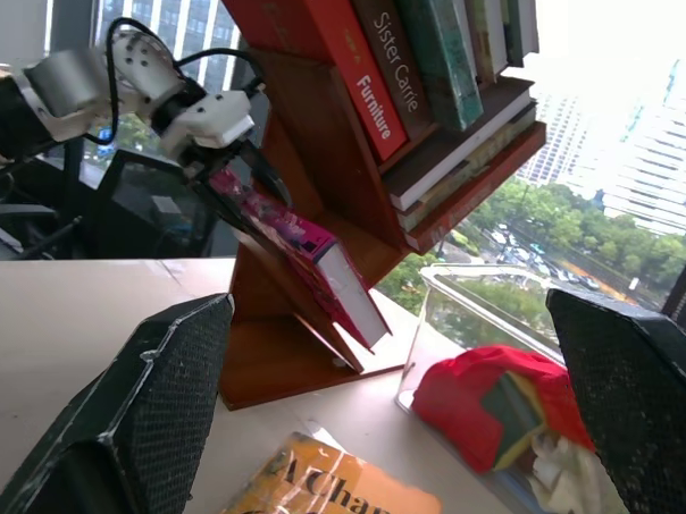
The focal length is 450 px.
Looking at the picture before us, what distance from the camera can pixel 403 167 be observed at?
450mm

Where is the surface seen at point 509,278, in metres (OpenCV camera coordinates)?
(0.211, 0.027, 0.565)

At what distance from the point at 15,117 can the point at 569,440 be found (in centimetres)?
52.7

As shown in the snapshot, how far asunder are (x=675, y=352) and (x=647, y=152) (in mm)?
1109

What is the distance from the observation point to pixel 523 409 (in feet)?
1.288

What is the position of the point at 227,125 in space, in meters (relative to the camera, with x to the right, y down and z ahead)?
(-0.090, -0.103, 0.349)

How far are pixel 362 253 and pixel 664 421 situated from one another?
0.449 metres

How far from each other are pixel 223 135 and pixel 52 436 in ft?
1.046

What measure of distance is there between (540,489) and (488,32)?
1.338 ft

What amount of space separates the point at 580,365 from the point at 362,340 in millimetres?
344

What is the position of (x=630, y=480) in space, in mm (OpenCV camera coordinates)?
(47, 36, 71)

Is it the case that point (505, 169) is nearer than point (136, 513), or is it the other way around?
point (136, 513)

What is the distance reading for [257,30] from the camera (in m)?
0.425

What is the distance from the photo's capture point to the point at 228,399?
1.416ft

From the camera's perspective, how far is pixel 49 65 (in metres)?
0.360

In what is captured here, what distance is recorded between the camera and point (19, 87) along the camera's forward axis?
36.1 centimetres

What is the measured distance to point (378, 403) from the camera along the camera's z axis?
49.7 centimetres

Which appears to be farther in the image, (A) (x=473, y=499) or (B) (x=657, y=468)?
(A) (x=473, y=499)

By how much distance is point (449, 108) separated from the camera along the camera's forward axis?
40.8 cm

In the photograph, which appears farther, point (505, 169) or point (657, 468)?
point (505, 169)

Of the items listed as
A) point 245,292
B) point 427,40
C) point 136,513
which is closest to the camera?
point 136,513

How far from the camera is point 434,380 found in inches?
18.45

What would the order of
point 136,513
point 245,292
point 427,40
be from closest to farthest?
point 136,513
point 427,40
point 245,292
